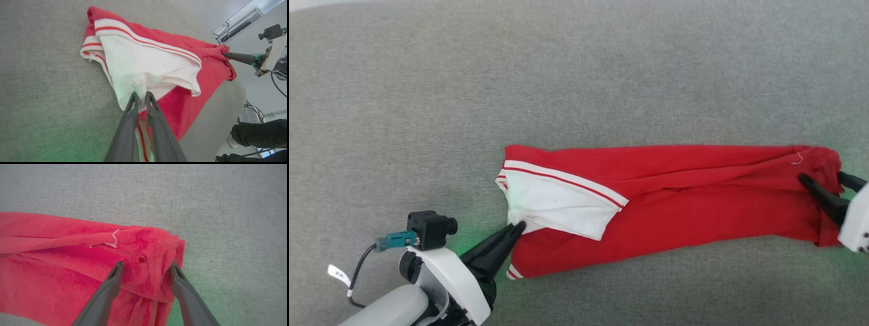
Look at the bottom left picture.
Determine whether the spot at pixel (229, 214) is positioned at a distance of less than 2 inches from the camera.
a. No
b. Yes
a
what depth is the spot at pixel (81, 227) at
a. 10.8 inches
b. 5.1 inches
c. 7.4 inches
b
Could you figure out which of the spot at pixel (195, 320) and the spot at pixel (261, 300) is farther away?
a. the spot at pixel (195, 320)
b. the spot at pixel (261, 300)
b
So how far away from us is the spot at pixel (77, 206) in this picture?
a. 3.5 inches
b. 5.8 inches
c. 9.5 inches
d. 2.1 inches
b
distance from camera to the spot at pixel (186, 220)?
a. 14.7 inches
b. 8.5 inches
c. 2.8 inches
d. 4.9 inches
d
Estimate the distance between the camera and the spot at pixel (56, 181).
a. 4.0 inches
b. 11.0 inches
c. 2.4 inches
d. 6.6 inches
d
